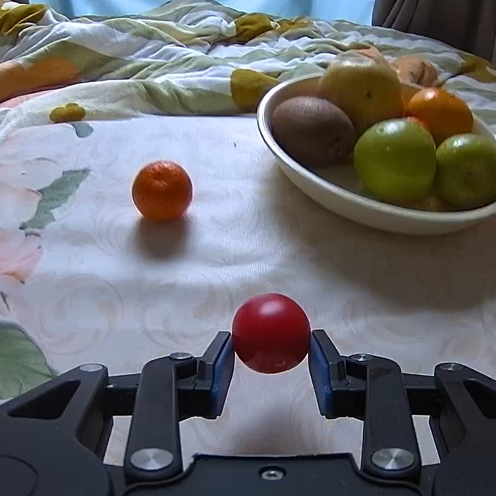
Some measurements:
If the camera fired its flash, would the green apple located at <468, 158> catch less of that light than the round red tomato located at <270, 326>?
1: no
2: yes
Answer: 2
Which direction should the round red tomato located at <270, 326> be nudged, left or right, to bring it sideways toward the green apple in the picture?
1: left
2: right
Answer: 2
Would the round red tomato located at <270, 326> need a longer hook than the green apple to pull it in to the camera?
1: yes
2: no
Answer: 2
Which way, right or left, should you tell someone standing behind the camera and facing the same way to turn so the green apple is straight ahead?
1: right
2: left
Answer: 1
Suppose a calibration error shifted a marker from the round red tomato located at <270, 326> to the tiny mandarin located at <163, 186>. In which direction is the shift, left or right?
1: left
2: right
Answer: 1
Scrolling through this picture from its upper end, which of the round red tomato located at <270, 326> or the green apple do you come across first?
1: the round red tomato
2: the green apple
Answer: 2
